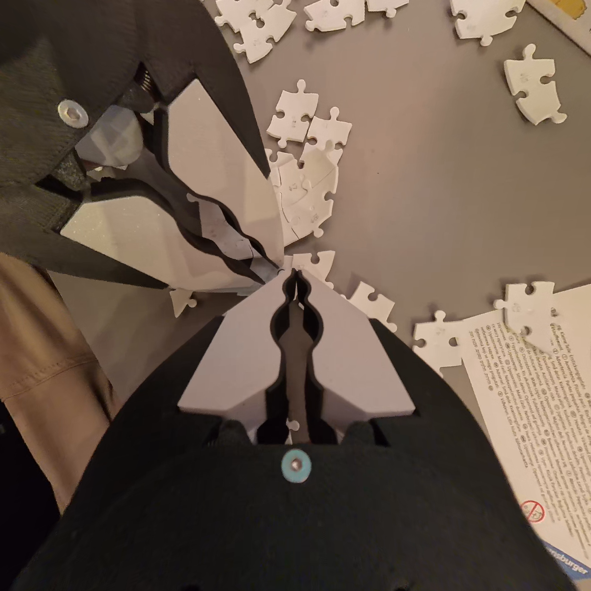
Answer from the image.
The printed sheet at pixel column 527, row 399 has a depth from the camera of 5.5 in.
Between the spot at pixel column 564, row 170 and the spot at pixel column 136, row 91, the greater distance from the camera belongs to the spot at pixel column 564, row 170.
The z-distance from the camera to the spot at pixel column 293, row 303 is 6.2 in.
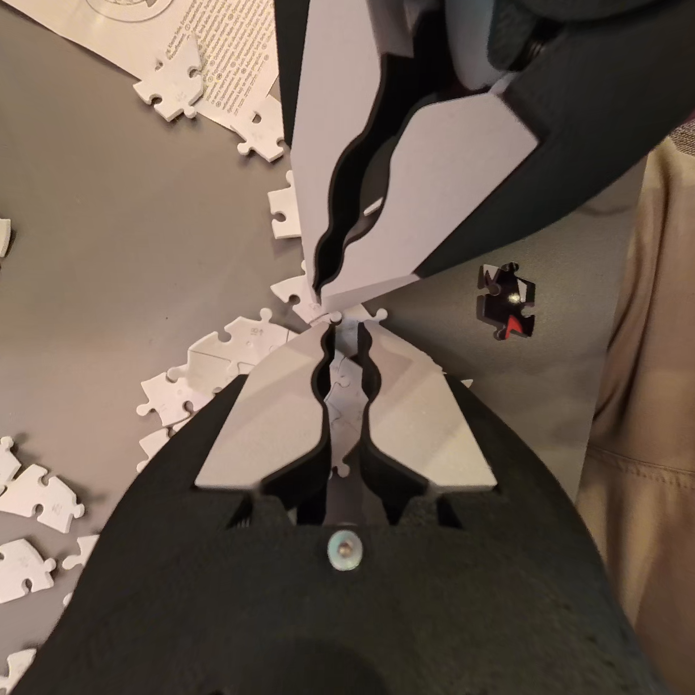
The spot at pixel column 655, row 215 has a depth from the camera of 7.4 in.
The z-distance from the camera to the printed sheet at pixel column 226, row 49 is 5.8 in.
